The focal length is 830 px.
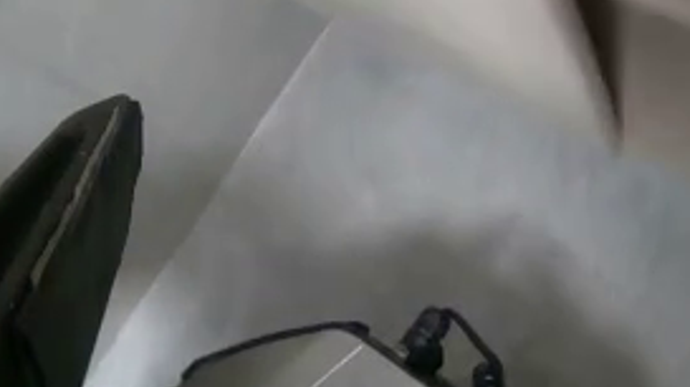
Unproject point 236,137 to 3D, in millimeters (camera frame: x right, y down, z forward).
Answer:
(-128, -69, 1013)

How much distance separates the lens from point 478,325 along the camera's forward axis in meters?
0.834

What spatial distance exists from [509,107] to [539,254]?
0.540 feet

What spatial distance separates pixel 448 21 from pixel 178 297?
1.758ft

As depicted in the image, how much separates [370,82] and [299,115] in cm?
9.7

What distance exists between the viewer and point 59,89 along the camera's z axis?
2.636 feet

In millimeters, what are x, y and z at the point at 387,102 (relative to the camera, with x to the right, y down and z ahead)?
(52, -106, 953)

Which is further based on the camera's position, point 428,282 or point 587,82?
point 428,282

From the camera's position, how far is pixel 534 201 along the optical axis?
0.840m

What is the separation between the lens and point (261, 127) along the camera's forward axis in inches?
40.32

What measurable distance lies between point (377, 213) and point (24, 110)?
0.372m

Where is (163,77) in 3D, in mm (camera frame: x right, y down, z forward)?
(-190, -124, 887)

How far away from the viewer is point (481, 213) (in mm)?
864

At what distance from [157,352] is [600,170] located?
1.807 feet

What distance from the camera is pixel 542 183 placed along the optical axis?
840 millimetres

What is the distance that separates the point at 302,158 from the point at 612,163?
360 mm

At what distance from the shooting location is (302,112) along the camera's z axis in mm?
1003

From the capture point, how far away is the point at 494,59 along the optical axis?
2.142 feet

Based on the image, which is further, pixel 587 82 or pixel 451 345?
pixel 451 345

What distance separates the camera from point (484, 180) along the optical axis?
2.863ft
